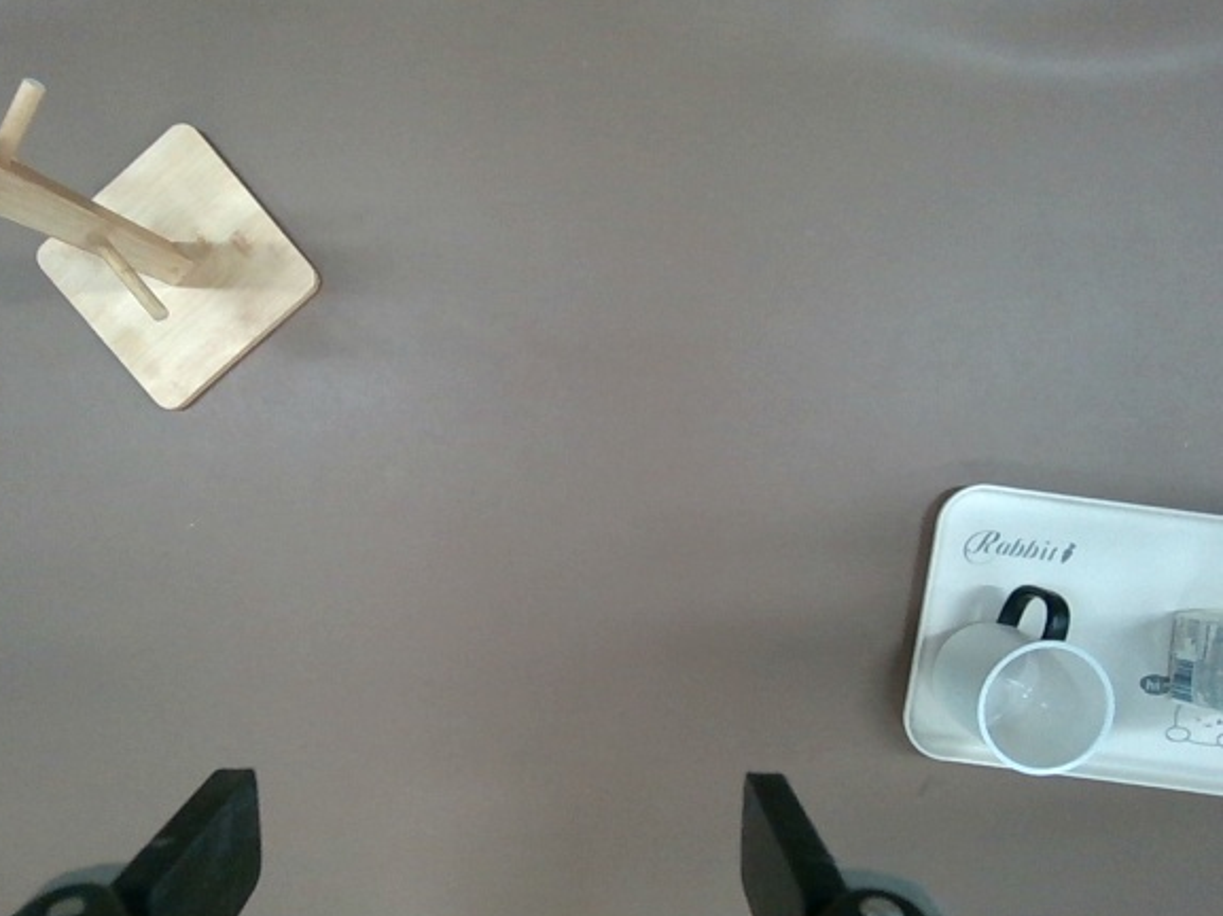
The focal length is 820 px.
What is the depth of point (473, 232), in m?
0.632
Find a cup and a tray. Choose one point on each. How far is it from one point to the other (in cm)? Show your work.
Cup: pixel (1037, 698), depth ≈ 64.1 cm
Tray: pixel (1130, 567), depth ≈ 64.6 cm
Gap in the image plane ≈ 12.9 cm
Depth gap = 64.6 − 64.1 = 0.5 cm
Straight-line distance = √(gap in the image plane² + depth gap²) = √(12.9² + 0.5²) = 12.9 cm
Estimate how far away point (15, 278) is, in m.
0.638
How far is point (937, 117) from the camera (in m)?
0.620
